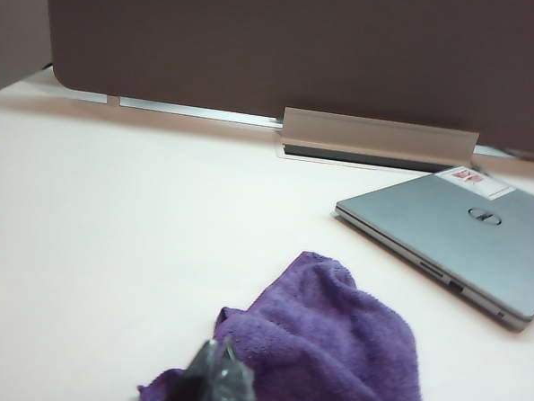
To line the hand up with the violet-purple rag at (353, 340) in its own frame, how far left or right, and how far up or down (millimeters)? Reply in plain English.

The alignment correction needed for the violet-purple rag at (353, 340) in the end effector's frame is 81 mm to the right and 172 mm down.

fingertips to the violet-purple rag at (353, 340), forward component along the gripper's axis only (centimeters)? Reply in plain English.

The axial distance from the jaws to the violet-purple rag at (353, 340) is 15.7 cm.

